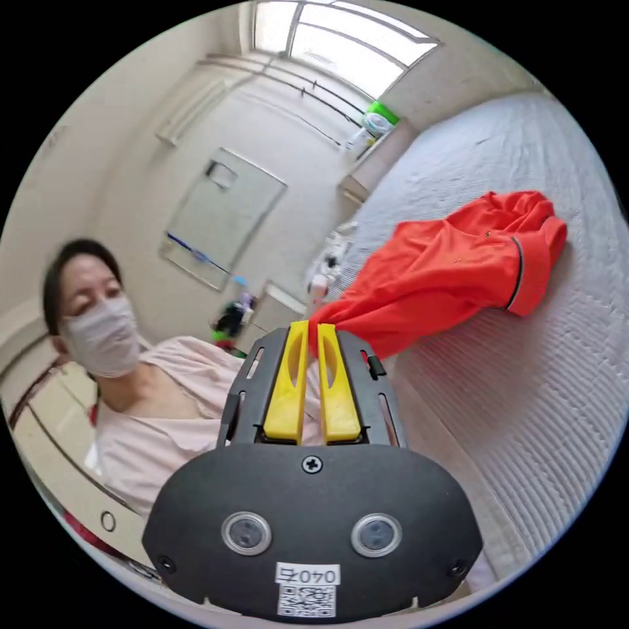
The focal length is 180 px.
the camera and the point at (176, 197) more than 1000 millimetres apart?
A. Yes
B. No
A
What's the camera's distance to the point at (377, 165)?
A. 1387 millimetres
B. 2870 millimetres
A
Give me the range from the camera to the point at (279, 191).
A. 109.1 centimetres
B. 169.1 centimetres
B
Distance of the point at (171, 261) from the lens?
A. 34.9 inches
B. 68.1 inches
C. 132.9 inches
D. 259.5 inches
B
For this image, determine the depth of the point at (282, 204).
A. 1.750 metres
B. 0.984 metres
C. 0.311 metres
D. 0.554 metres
A
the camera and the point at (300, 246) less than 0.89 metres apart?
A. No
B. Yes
A
